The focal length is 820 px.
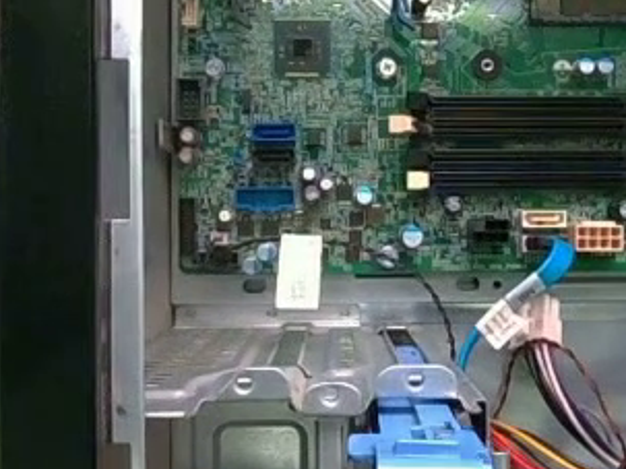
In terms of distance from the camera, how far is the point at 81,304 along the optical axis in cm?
16.0

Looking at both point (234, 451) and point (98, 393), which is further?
point (234, 451)

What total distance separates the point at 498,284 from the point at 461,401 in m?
0.151

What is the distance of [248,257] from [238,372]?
141mm

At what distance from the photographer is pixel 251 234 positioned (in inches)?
12.33

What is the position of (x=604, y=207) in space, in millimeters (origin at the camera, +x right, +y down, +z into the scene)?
(112, -10, 309)

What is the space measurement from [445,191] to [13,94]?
184 mm

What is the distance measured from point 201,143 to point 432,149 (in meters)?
0.088

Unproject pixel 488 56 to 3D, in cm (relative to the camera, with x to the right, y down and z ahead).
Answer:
(6.8, -6.9, 31.1)

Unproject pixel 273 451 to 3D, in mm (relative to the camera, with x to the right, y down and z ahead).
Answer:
(-15, 86, 331)

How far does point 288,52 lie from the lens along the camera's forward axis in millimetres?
313

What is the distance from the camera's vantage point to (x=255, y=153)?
1.011 ft

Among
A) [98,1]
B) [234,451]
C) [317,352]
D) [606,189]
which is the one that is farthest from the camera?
[234,451]

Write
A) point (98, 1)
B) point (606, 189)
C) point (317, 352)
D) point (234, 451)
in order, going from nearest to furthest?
point (98, 1) → point (317, 352) → point (606, 189) → point (234, 451)

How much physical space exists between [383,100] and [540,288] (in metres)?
0.098

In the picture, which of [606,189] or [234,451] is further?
[234,451]

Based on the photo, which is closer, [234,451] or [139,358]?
[139,358]

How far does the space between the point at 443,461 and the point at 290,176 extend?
0.190 metres

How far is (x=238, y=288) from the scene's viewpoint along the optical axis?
1.058 ft

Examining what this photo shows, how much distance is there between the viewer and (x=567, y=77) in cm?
31.1

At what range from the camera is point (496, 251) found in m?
0.310

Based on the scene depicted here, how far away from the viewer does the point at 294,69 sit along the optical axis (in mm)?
313

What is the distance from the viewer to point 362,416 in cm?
17.5
